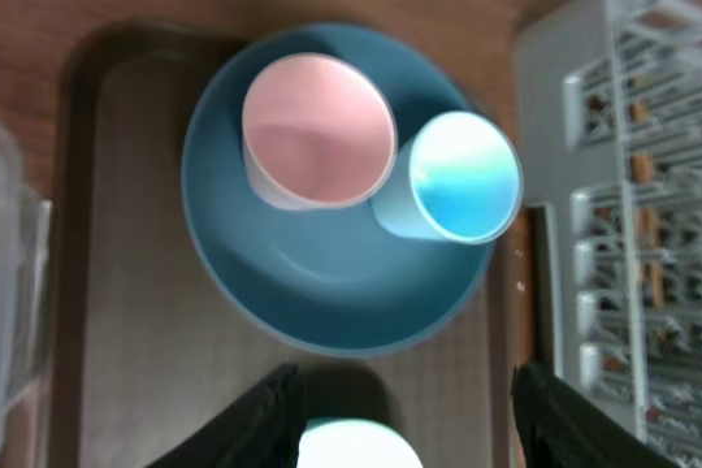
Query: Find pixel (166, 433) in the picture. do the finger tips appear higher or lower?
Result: Higher
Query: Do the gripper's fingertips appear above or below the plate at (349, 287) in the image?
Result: Below
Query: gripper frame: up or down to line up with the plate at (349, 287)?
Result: down
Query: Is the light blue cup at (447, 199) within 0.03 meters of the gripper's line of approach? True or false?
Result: False
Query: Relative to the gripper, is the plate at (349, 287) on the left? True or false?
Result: True
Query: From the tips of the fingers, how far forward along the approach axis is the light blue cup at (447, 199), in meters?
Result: 0.206
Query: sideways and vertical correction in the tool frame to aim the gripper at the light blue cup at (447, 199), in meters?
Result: right: 0.029 / down: 0.036
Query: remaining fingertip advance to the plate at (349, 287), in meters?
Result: 0.176
